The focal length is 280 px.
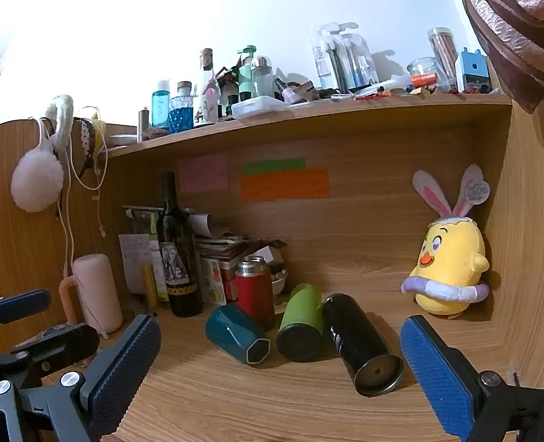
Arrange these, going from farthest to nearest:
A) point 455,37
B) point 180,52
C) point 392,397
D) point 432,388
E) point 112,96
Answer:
1. point 112,96
2. point 180,52
3. point 455,37
4. point 392,397
5. point 432,388

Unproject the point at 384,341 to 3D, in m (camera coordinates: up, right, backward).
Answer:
(-0.146, 0.137, -0.303)

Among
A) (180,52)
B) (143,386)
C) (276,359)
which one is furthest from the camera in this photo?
(180,52)

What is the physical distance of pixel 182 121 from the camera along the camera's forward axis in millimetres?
491

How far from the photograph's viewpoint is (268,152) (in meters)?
0.64

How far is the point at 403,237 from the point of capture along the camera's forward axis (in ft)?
1.84

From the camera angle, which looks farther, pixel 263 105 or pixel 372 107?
pixel 263 105

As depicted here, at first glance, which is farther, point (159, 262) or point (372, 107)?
point (159, 262)

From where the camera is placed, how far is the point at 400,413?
23.8 cm

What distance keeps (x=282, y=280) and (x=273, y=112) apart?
35.1 centimetres

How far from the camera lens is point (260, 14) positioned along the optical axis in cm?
60.6

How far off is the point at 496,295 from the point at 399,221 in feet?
0.86

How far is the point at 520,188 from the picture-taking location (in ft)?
0.91

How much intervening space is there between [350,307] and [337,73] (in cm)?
44.8

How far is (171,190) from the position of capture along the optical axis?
541 millimetres

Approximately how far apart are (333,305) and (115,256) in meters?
0.50

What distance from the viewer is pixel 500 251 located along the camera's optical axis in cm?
35.6

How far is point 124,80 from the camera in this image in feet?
2.61

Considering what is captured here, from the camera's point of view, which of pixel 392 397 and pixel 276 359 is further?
pixel 276 359

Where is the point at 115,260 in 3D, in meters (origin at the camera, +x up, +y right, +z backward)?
(-0.090, -0.375, -0.598)

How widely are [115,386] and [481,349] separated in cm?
45.8

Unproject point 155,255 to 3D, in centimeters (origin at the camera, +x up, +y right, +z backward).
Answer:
(-7.3, -25.6, -58.0)

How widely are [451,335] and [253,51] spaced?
69.0 cm
